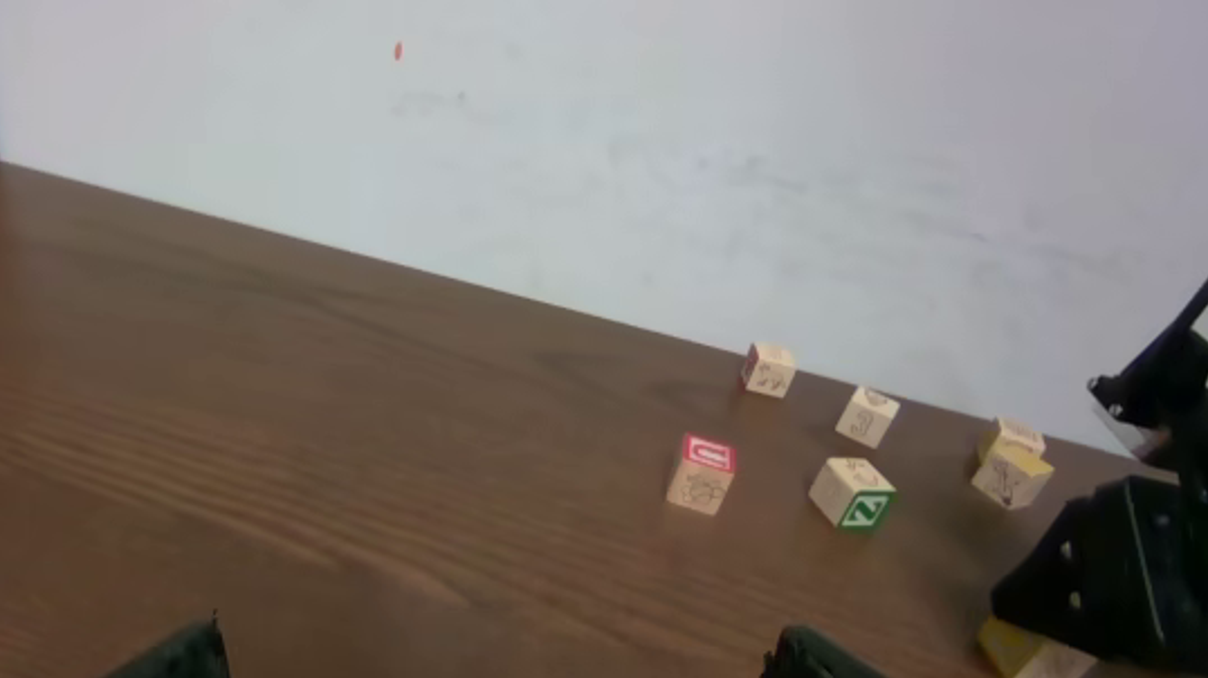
If this photo were flipped top-to-bottom, on which side would the cube at (849, 492) appear, right or left? Right.
Copying the photo's arrangement of the cube at (849, 492) and the whitish block at (1040, 663) onto a shelf, which side would the whitish block at (1040, 663) occupy, left or right? Right.
